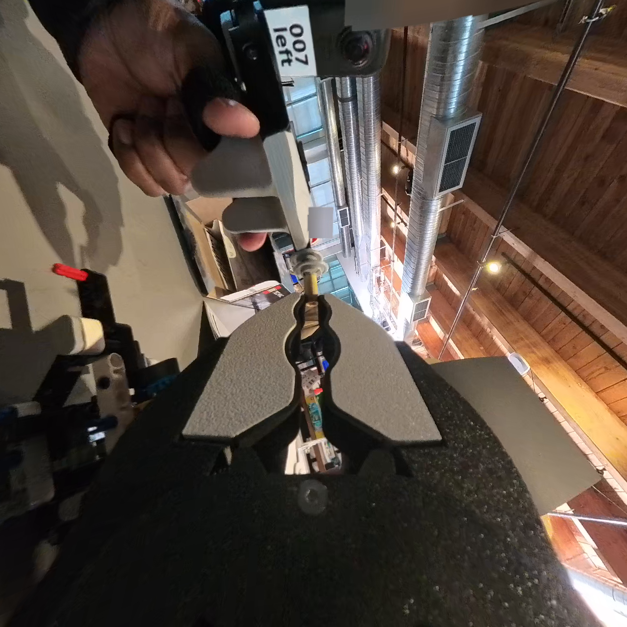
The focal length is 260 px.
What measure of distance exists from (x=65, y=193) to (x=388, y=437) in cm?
23.6

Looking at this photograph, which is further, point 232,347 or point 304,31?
point 304,31

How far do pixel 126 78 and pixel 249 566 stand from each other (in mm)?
232

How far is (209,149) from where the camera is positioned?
0.147 m

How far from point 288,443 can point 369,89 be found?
17.478ft

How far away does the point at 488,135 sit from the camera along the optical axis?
2.955 metres

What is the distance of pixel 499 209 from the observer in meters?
2.796

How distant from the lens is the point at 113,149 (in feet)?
0.538

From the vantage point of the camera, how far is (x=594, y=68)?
1.599 m

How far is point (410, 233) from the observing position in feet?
12.239

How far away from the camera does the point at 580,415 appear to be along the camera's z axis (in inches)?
107.41

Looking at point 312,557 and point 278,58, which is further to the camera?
point 278,58

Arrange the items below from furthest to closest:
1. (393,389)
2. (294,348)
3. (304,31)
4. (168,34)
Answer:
(304,31), (168,34), (294,348), (393,389)

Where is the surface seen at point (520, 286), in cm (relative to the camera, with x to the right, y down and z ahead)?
(256.3, -33.7, 325.4)

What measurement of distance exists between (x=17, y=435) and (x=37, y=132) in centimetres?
18.7

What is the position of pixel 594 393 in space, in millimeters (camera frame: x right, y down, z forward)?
(3004, 851, 2816)

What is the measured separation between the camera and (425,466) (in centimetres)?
5.9

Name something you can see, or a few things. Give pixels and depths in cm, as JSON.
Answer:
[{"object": "wooden plank ceiling", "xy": [542, 169], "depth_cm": 250.7}]
